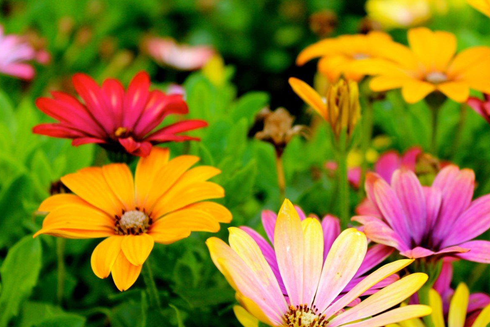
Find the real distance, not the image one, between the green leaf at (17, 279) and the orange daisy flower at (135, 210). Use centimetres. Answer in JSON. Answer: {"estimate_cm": 5.6}
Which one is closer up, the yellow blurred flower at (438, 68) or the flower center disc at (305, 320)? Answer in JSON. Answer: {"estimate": "flower center disc"}
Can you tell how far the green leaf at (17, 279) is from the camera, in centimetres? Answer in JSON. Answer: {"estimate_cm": 31.3}
